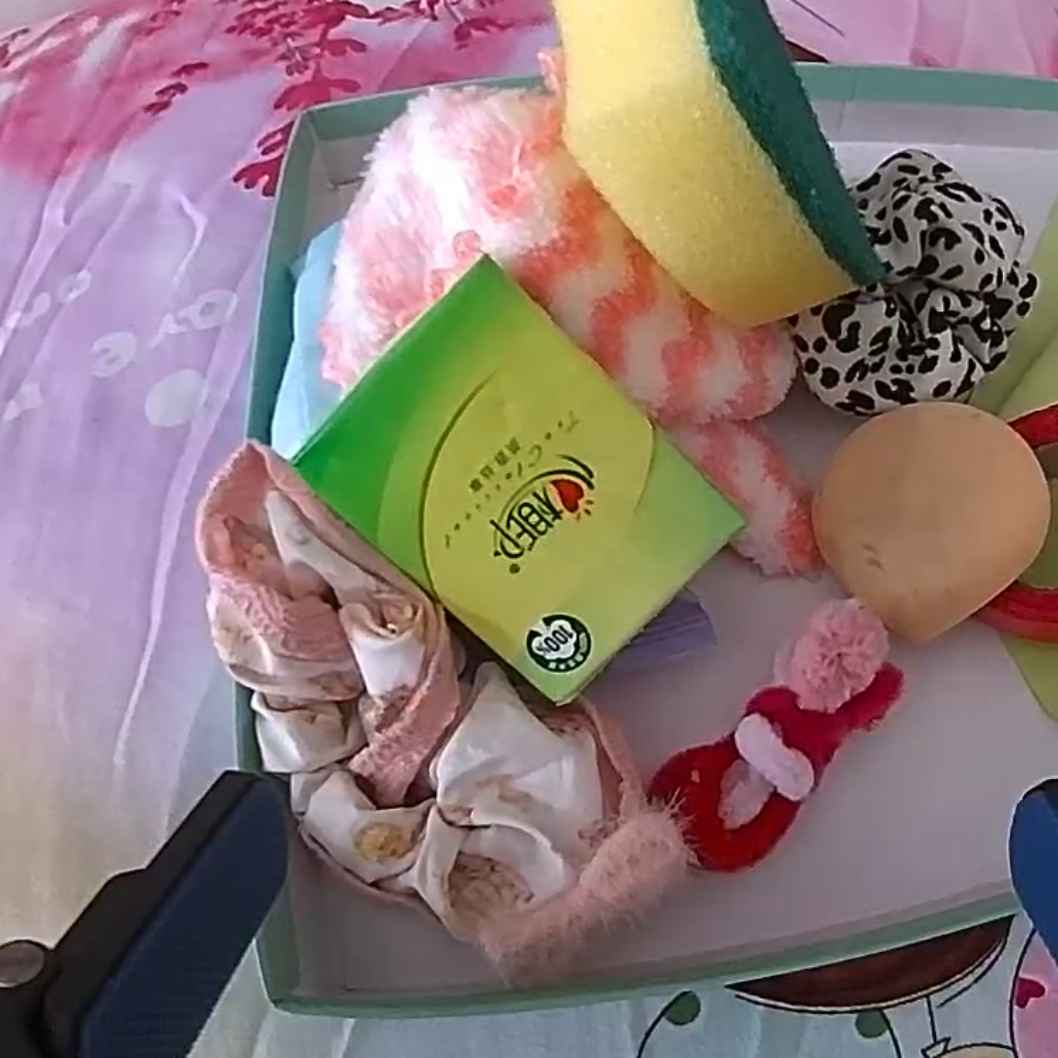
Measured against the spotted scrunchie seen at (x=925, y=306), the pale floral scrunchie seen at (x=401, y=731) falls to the left in the image.
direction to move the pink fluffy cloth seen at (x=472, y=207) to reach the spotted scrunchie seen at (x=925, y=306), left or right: right
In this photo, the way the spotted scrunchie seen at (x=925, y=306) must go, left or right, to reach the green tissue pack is left.
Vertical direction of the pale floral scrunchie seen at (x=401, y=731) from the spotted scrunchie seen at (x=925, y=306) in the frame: down
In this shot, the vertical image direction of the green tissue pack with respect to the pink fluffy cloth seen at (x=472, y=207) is down.
